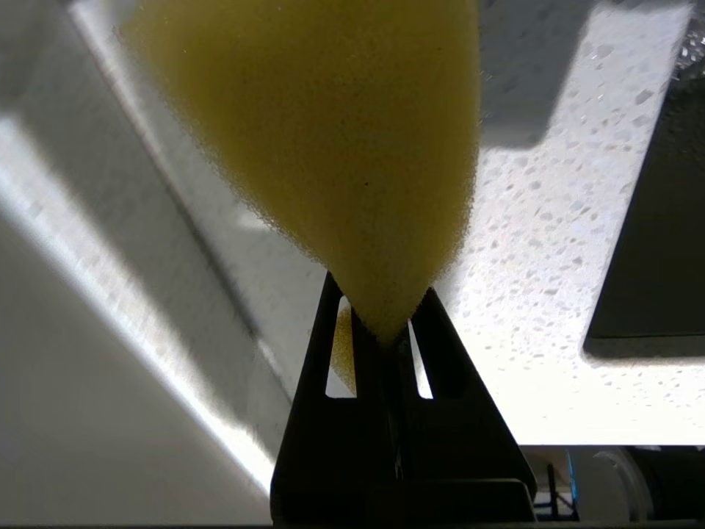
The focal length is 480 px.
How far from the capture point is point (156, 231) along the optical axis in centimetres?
15.7

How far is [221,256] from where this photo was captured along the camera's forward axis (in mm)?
188

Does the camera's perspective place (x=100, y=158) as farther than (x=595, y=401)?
No

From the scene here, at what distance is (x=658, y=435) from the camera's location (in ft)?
0.937

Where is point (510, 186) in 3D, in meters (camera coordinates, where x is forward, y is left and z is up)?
(0.161, -0.052, 0.026)

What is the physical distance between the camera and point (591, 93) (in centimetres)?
13.6

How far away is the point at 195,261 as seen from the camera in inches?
7.08

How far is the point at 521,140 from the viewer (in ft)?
0.484

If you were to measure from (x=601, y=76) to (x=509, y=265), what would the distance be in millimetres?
77

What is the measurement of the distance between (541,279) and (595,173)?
0.052m

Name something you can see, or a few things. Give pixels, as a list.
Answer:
- sponge (334, 132)

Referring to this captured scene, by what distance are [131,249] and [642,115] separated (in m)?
0.157

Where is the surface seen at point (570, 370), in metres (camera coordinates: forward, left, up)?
(0.241, -0.108, -0.053)

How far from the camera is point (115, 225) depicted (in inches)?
5.47

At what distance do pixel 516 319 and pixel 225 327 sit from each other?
0.420ft

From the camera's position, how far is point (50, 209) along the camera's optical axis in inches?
4.88

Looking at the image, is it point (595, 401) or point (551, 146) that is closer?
point (551, 146)

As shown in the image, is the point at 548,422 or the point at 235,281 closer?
the point at 235,281
